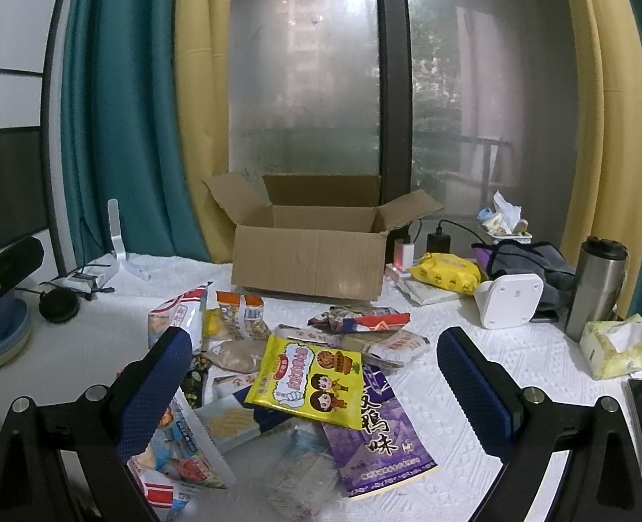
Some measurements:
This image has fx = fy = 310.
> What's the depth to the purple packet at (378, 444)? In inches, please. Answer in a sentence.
It's roughly 9 inches from the lens.
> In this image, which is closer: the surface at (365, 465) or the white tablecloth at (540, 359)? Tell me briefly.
Closer: the surface at (365, 465)
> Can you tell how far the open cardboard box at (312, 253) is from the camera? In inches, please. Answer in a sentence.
That's 21 inches.
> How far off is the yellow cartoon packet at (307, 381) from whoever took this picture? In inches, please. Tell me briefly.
Close to 11 inches.
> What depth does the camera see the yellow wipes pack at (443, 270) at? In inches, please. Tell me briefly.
Maybe 21 inches.
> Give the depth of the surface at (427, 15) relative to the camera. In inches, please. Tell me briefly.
About 22 inches.
